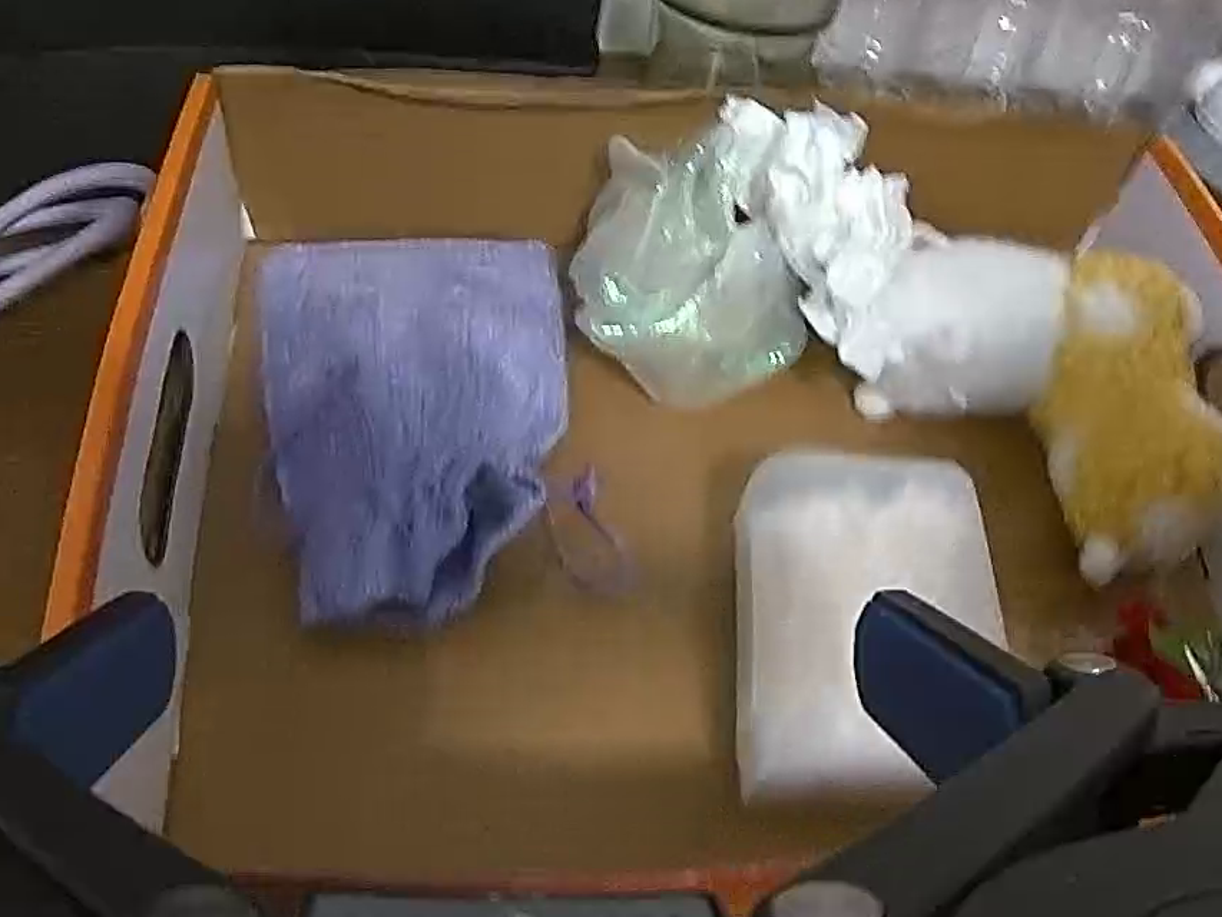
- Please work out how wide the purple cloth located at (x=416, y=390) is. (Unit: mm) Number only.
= 83
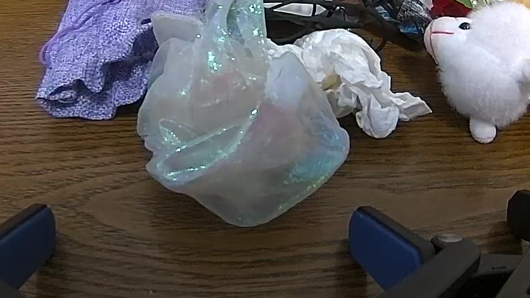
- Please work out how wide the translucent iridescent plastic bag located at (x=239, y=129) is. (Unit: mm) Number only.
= 59
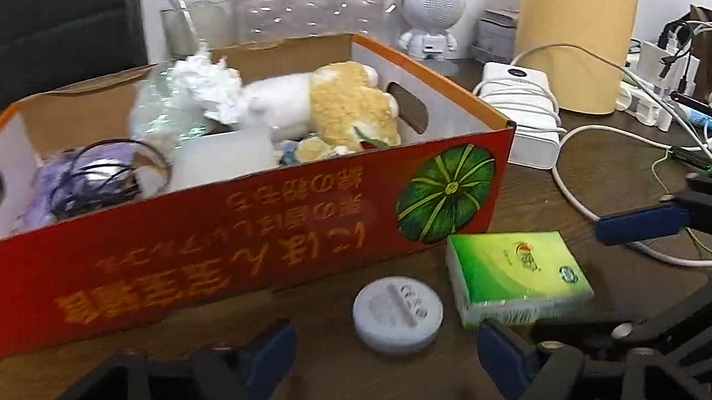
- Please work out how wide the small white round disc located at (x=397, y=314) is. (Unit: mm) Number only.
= 40
